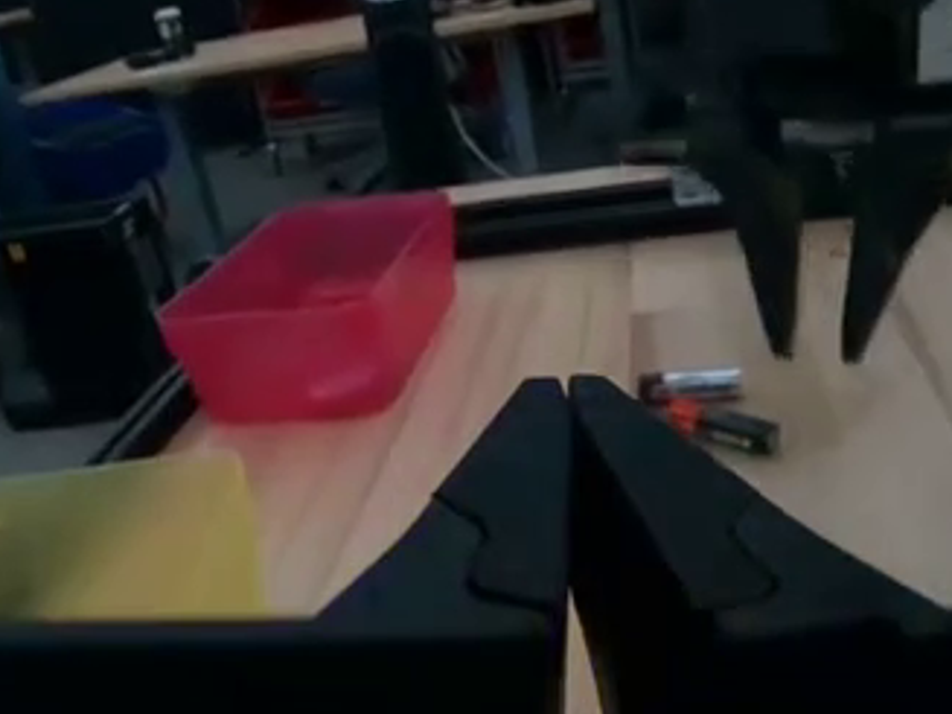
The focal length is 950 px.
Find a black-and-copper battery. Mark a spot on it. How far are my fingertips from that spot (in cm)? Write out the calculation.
Where the fingertips would meet: at (574, 421), depth ≈ 11.0 cm
Black-and-copper battery: at (735, 432), depth ≈ 40.7 cm
Ahead = object depth − fingertip depth = 40.7 − 11.0 = 29.7 cm
Right of the fingertips ≈ 9.7 cm
Down from the fingertips ≈ 5.7 cm
Straight-line distance = √(ahead² + right² + down²) = √(29.7² + 9.7² + 5.7²) = 31.8 cm
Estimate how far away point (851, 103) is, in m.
0.310
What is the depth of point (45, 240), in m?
2.309
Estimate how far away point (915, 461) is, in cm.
38.1
